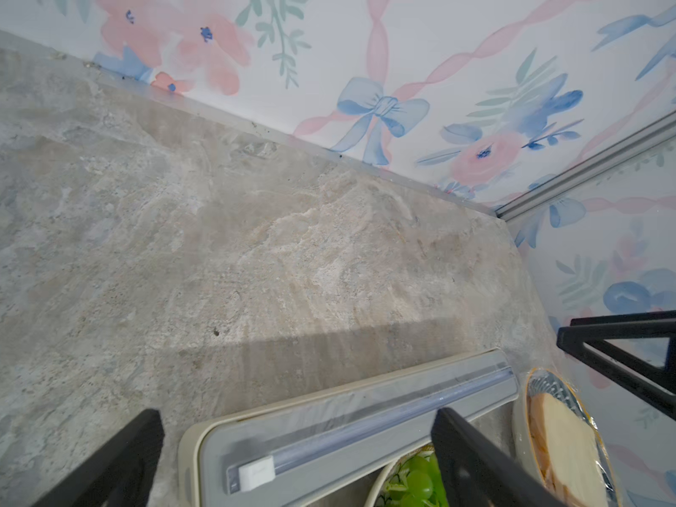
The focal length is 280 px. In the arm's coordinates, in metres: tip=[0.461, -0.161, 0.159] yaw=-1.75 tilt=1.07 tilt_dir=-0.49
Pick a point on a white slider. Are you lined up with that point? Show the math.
White slider: pixel (255, 475)
Spot straight below the gripper: (225, 424)
Error right in the picture ~ 0.017 m
Error up in the picture ~ -0.022 m
Picture right, in the arm's axes = (cos(yaw), sin(yaw)) = (cos(-1.75), sin(-1.75)) = (-0.178, -0.984)
Picture up, in the arm's axes = (-sin(yaw), cos(yaw)) = (0.984, -0.178)
Move = error right * picture right + error up * picture up = 0.017 * (-0.178, -0.984) + (-0.022) * (0.984, -0.178) = (-0.025, -0.013) m
Target = tip + move = (0.461, -0.161) + (-0.025, -0.013) = (0.436, -0.174) m
Length of the move = sqrt((-0.025)**2 + (-0.013)**2) = 0.028 m
Lined up (within 0.02 m)? 0.028 >= 0.02, so no
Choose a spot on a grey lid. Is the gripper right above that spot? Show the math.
Grey lid: pixel (317, 421)
Spot straight below the gripper: (225, 424)
Error right in the picture ~ 0.061 m
Error up in the picture ~ 0.002 m
Picture right, in the arm's axes = (cos(yaw), sin(yaw)) = (cos(-1.75), sin(-1.75)) = (-0.178, -0.984)
Picture up, in the arm's axes = (-sin(yaw), cos(yaw)) = (0.984, -0.178)
Move = error right * picture right + error up * picture up = 0.061 * (-0.178, -0.984) + 0.002 * (0.984, -0.178) = (-0.009, -0.060) m
Target = tip + move = (0.461, -0.161) + (-0.009, -0.060) = (0.452, -0.221) m
Length of the move = sqrt((-0.009)**2 + (-0.060)**2) = 0.061 m
Lined up (within 0.02 m)? 0.061 >= 0.02, so no
